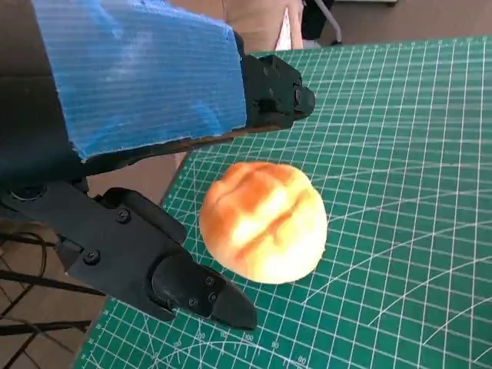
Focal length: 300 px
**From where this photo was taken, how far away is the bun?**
15.9 cm

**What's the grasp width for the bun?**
7.3 cm

